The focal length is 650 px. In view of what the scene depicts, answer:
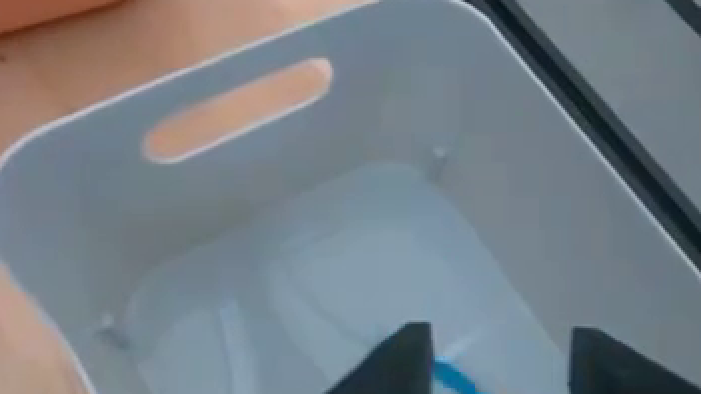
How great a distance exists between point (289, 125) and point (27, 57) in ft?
0.414

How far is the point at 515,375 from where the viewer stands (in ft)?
0.713

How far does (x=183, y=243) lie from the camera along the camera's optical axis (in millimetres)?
229

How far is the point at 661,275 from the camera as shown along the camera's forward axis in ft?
0.537

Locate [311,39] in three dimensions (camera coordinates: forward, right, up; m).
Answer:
(0.186, -0.010, 0.043)

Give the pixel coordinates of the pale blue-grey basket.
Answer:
(203,137)

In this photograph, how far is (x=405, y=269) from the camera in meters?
0.235

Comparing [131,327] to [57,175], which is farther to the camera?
[131,327]

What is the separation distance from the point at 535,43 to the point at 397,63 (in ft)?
0.300

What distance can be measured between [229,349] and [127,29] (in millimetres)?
143

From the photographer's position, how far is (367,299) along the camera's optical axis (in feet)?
0.753

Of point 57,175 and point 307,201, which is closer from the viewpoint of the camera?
point 57,175

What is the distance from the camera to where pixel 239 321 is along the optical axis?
22.4 centimetres

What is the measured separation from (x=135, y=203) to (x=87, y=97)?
0.285 feet

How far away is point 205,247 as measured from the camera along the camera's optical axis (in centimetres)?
23.5

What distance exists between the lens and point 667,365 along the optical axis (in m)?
0.174

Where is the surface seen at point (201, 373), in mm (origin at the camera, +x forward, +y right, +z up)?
(215, -47, -57)

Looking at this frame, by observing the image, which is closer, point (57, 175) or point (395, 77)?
point (57, 175)
